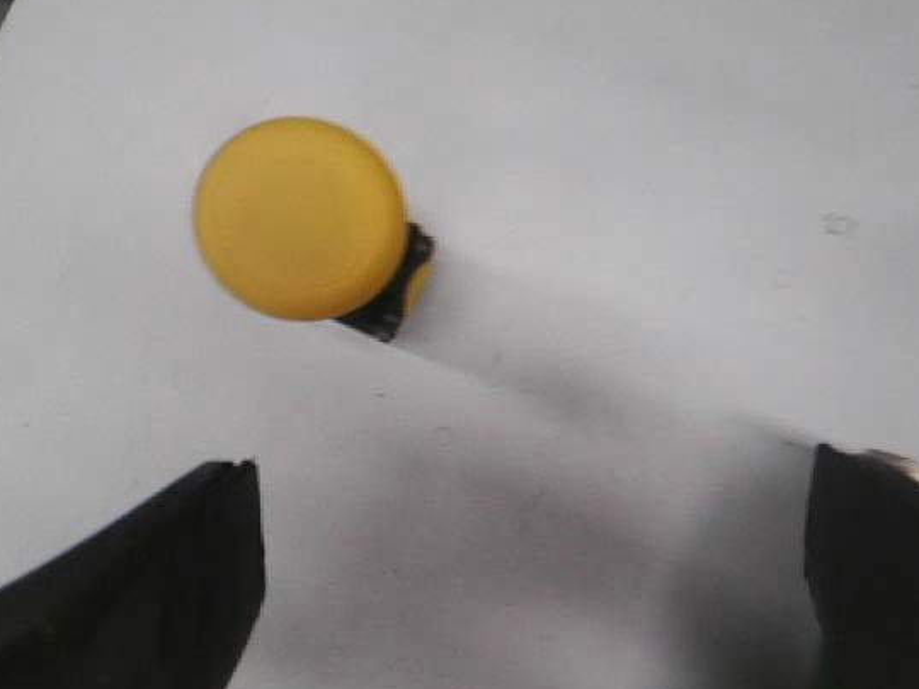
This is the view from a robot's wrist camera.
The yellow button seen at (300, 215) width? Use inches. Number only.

1.5

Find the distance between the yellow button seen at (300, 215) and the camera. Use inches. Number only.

6.0

